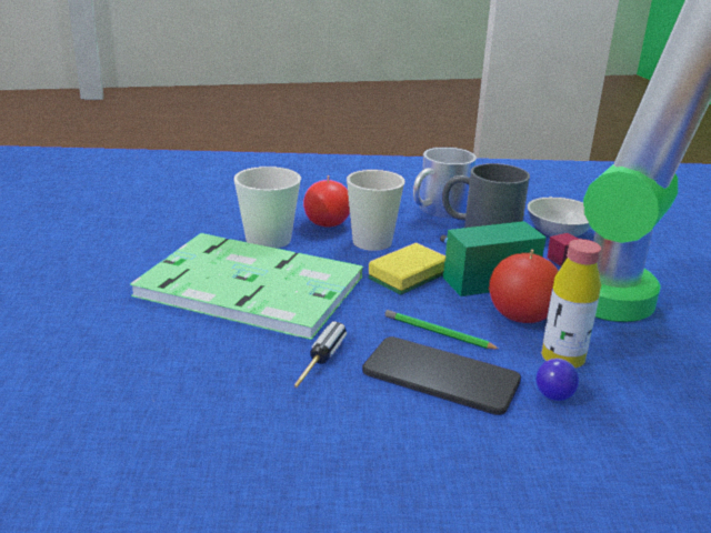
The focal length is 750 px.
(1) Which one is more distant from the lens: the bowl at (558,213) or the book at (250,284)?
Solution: The bowl.
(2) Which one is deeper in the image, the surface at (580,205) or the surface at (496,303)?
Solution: The surface at (580,205).
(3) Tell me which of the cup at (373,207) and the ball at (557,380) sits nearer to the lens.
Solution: The ball.
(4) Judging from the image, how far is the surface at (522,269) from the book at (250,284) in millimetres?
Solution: 311 mm.
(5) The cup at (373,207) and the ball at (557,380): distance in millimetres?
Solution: 363 mm.
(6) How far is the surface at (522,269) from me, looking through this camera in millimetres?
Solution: 815 mm.
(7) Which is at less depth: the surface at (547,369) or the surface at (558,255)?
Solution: The surface at (547,369).
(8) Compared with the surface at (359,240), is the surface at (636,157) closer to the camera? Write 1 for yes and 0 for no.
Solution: 1
